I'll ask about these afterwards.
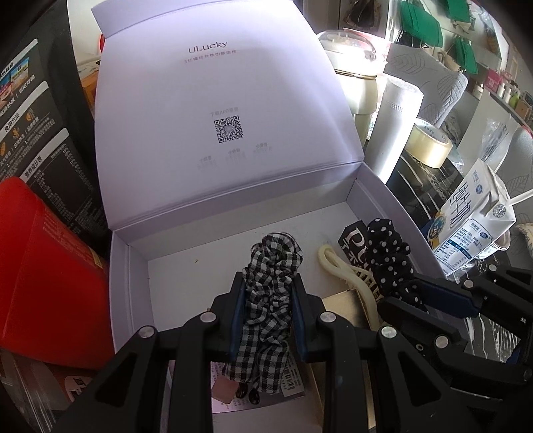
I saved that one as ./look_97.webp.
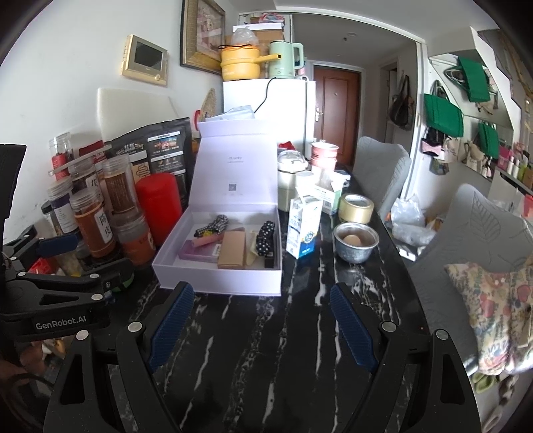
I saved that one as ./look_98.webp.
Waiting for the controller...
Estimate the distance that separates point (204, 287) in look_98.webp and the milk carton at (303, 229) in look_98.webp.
20.8 cm

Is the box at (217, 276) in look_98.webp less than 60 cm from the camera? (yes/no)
yes

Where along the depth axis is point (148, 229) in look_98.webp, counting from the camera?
37.9 cm

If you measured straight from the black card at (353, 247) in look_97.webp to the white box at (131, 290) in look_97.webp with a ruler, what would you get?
18.1 cm

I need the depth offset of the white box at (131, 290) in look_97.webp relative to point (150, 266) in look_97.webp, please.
-4.0 cm

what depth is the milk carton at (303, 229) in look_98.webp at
38.1 cm

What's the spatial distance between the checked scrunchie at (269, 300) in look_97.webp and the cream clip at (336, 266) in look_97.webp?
7.9 cm

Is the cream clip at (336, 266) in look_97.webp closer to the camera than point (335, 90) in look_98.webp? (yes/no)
yes

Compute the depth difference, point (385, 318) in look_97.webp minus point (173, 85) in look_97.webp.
-2.6 cm

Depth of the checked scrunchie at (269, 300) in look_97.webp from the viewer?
10.3 cm

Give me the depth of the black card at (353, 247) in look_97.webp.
15.8 cm

